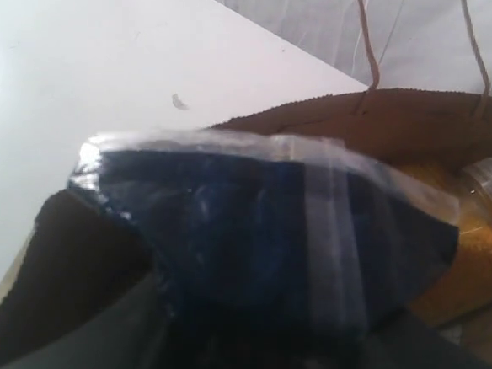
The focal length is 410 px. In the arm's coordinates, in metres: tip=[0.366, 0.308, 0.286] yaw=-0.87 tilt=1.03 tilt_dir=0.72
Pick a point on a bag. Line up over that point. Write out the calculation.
Bag: pixel (398, 113)
Going straight down, the gripper lands: below the picture
Offset right in the picture ≈ 0.074 m
Offset up in the picture ≈ 0.109 m
Picture right, in the arm's axes = (cos(yaw), sin(yaw)) = (cos(-0.87), sin(-0.87)) = (0.645, -0.764)
Picture up, in the arm's axes = (-sin(yaw), cos(yaw)) = (0.764, 0.645)
Move = offset right * picture right + offset up * picture up = 0.074 * (0.645, -0.764) + 0.109 * (0.764, 0.645) = (0.131, 0.014) m
Goal = tip + move = (0.366, 0.308) + (0.131, 0.014) = (0.497, 0.322) m
Length of the move = sqrt(0.131^2 + 0.014^2) = 0.132 m
Lined up before moving (within 0.02 m)? 0.132 >= 0.02, so no
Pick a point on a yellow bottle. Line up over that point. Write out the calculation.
Yellow bottle: pixel (474, 259)
Going straight down, the gripper lands: below the picture
Offset right in the picture ≈ 0.095 m
Offset up in the picture ≈ 0.031 m
Picture right, in the arm's axes = (cos(yaw), sin(yaw)) = (cos(-0.87), sin(-0.87)) = (0.645, -0.764)
Picture up, in the arm's axes = (-sin(yaw), cos(yaw)) = (0.764, 0.645)
Move = offset right * picture right + offset up * picture up = 0.095 * (0.645, -0.764) + 0.031 * (0.764, 0.645) = (0.085, -0.053) m
Goal = tip + move = (0.366, 0.308) + (0.085, -0.053) = (0.451, 0.255) m
Length of the move = sqrt(0.085^2 + (-0.053)^2) = 0.100 m
Lined up before moving (within 0.02 m)? 0.100 >= 0.02, so no
